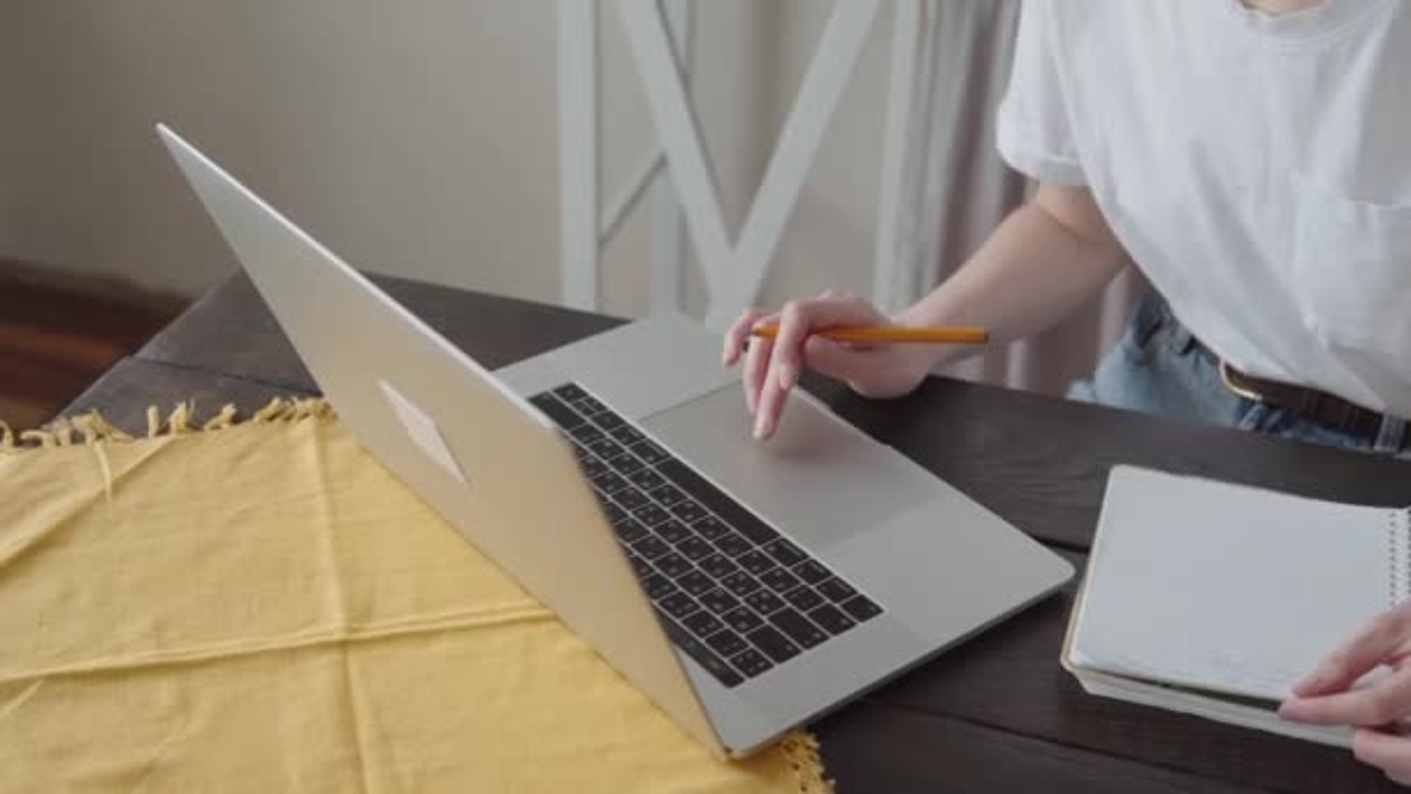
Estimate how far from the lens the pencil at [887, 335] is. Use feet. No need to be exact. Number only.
5
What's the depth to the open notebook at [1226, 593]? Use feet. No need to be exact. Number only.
4
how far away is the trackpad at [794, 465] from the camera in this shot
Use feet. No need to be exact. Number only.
5
